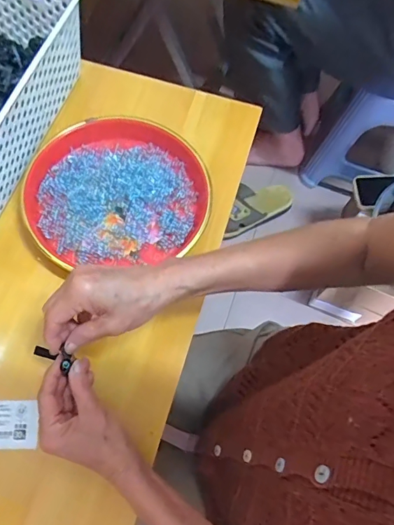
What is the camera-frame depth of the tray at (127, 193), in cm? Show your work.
Opposite edges: (21, 193), (210, 193)
Actual size across the view ≈ 23.0 cm
Size in pixels = 210 − 21 = 189 px
Focal length ≈ 410 px
Depth = focal length × actual size ÷ size in pixels = 410 × 23.0 ÷ 189 = 49.9 cm
